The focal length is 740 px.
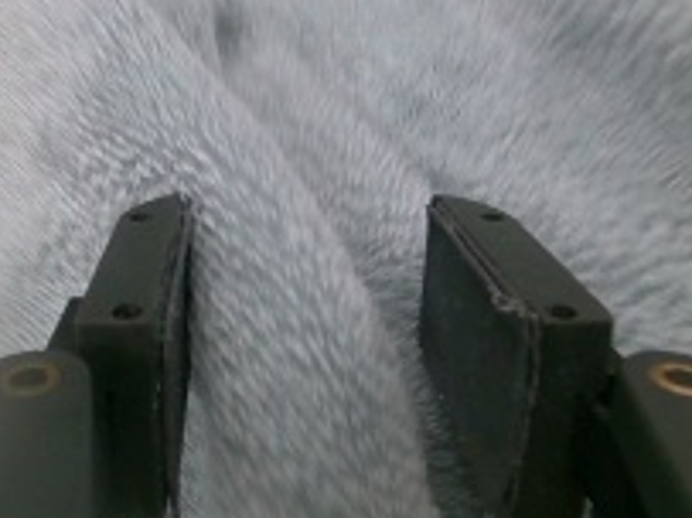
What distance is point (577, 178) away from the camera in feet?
0.465

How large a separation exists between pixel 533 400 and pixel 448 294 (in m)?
0.021

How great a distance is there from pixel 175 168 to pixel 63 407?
0.054 meters

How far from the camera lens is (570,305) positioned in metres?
0.077

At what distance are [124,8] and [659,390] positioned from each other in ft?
0.359

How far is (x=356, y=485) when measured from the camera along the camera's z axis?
0.285 ft

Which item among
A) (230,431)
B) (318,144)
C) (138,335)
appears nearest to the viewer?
(138,335)

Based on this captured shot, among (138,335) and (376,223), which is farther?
(376,223)

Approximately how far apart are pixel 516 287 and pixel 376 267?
4.9cm

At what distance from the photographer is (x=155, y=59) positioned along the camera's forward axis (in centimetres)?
12.2

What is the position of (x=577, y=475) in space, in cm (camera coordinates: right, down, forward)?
(2.3, 2.2, 8.0)

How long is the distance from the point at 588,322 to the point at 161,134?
2.71 inches

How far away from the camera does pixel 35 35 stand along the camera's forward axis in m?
0.143

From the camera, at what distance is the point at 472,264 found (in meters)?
0.087

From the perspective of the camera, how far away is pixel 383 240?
0.431 feet

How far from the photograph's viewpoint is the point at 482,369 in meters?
0.086

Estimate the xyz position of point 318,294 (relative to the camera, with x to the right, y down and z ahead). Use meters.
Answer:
(-0.004, 0.004, 0.094)

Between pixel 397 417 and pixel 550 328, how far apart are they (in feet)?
0.083

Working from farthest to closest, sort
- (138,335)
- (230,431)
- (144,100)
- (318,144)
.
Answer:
(318,144) → (144,100) → (230,431) → (138,335)

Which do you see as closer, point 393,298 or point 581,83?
point 393,298

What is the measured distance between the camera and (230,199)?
103 mm

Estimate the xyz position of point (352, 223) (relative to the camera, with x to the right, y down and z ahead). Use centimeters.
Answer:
(0.1, -0.7, 13.5)

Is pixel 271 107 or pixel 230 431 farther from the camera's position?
pixel 271 107
